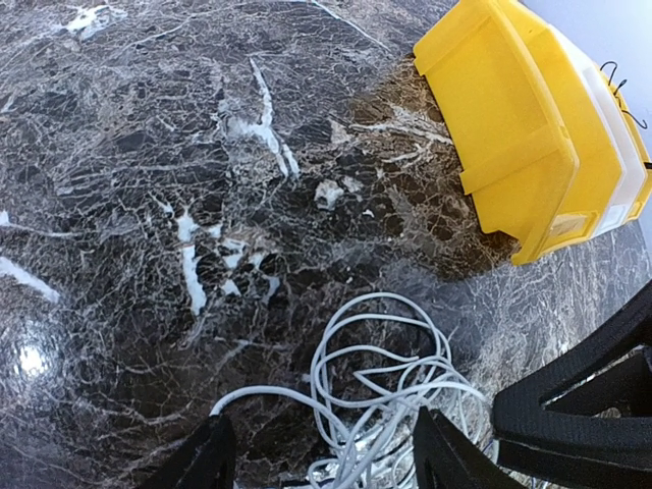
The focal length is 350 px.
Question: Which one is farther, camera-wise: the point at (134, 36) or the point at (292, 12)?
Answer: The point at (292, 12).

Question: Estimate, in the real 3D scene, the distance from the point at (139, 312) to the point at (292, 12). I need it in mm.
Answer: 192 mm.

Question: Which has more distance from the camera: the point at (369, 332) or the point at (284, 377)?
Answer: The point at (369, 332).

